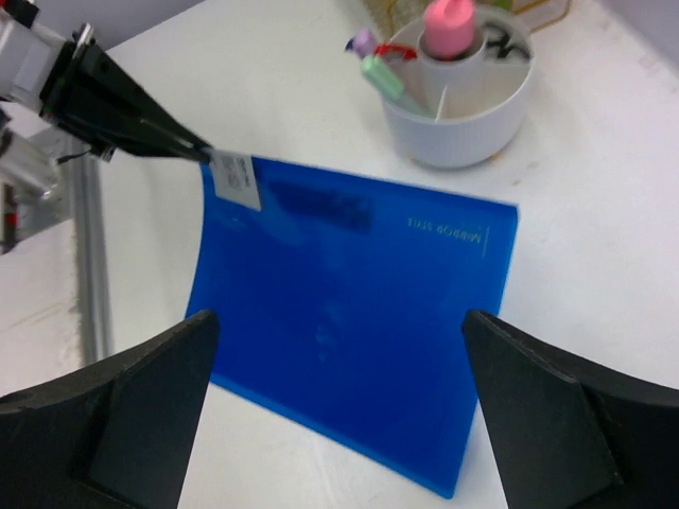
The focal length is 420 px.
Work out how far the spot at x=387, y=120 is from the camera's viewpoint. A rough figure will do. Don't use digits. forty-four centimetres
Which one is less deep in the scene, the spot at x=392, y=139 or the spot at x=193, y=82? the spot at x=392, y=139
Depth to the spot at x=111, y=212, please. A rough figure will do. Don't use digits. fifty-seven centimetres
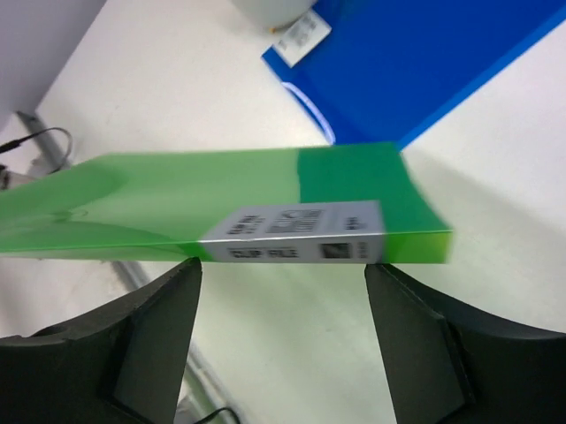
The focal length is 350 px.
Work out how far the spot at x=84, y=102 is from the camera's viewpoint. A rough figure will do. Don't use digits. seventy centimetres
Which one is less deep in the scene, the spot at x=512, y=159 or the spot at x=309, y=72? the spot at x=512, y=159
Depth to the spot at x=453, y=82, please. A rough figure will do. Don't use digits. forty centimetres
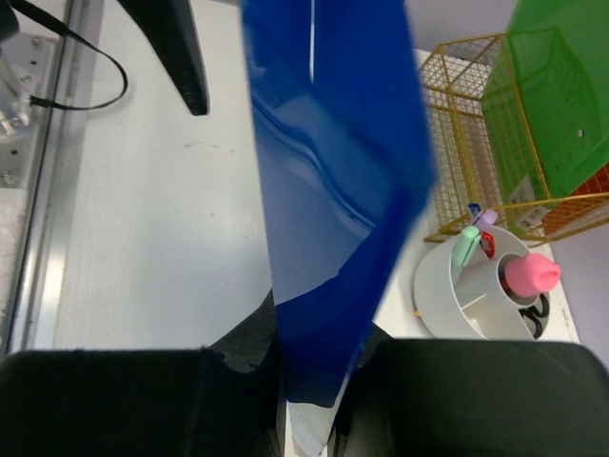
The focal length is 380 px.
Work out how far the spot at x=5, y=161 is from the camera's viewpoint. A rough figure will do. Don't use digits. thirty-eight centimetres
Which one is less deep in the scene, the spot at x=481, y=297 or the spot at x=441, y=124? the spot at x=481, y=297
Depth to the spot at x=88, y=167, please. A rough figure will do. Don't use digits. forty-two centimetres
